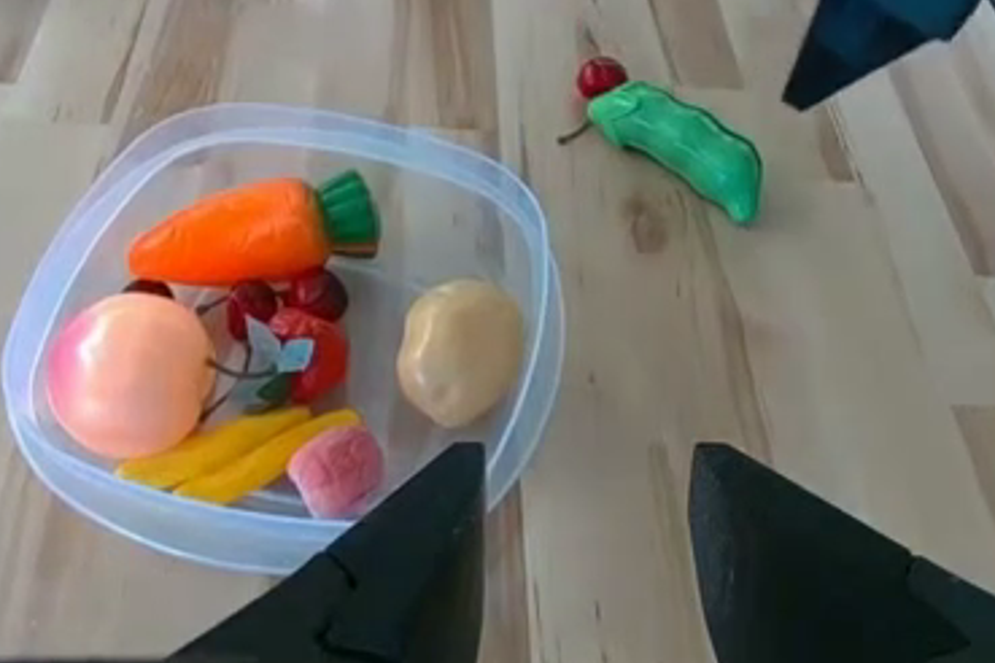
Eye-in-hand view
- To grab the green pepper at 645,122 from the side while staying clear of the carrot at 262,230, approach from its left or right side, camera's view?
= right
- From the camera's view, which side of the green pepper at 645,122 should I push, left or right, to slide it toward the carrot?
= right
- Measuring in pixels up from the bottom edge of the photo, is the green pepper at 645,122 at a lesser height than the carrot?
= no
